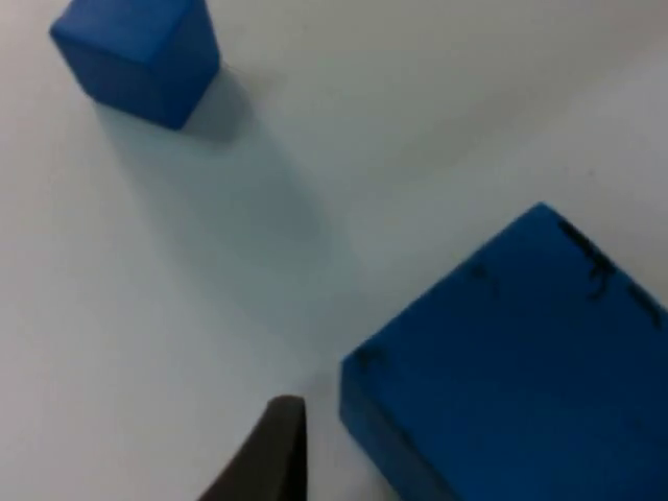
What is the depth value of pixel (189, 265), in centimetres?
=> 16.4 centimetres
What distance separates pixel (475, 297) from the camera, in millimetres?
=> 110 millimetres
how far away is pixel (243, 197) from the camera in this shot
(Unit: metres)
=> 0.173 metres
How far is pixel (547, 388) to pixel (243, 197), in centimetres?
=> 9.9 centimetres
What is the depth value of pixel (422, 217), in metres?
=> 0.171 metres
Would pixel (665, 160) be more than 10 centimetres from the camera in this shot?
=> yes
